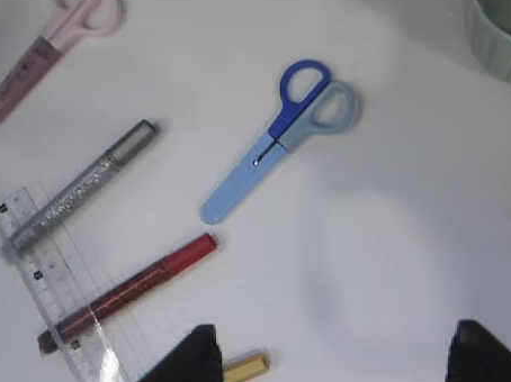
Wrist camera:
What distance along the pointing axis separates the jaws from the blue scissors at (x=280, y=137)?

~23.6 cm

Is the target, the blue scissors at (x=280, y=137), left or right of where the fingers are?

Left

